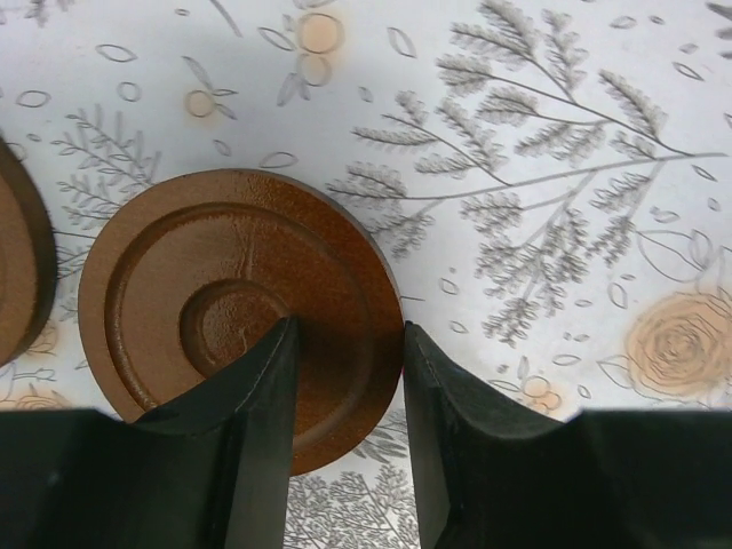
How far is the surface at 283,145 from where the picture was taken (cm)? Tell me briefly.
From where the picture was taken, the surface at 283,145 is about 14.1 cm away.
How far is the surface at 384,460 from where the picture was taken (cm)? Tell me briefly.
From where the picture was taken, the surface at 384,460 is about 17.2 cm away.
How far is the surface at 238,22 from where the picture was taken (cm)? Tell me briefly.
From where the picture was taken, the surface at 238,22 is about 13.1 cm away.
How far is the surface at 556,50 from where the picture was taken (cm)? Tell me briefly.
From where the picture was taken, the surface at 556,50 is about 12.9 cm away.
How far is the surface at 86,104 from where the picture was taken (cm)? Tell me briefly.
From where the picture was taken, the surface at 86,104 is about 14.0 cm away.
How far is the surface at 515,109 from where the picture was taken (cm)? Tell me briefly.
From where the picture was taken, the surface at 515,109 is about 13.4 cm away.
